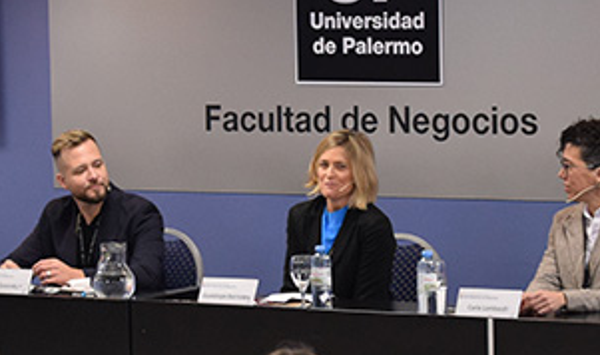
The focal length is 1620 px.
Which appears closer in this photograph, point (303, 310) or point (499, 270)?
point (303, 310)

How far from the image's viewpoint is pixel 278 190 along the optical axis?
7.03 metres

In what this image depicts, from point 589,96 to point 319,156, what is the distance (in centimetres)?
129

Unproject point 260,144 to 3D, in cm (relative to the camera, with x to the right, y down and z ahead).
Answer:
(-17, -14, 706)

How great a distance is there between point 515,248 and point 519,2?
3.26 feet

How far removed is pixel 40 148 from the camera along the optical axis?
24.7ft

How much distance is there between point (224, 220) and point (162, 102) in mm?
598

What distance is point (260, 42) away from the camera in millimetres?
7052

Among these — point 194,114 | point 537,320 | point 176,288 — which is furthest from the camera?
point 194,114

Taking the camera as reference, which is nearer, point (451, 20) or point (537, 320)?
point (537, 320)

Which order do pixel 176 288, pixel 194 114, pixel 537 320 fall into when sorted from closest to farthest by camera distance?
pixel 537 320
pixel 176 288
pixel 194 114

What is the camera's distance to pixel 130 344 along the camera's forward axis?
5.39 meters

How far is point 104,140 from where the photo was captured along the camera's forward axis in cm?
740

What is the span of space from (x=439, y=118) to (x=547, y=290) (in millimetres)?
1475

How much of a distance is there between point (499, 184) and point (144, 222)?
1.55 meters

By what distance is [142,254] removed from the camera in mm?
5814

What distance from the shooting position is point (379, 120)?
6.83m

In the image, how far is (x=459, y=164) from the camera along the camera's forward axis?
671 centimetres

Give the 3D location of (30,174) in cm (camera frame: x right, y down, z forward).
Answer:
(-125, -1, 754)

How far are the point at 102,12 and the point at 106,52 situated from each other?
0.59 feet

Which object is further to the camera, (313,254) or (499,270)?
(499,270)

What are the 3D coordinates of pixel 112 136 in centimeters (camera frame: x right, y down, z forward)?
(-85, -18, 737)

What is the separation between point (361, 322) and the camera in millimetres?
5034
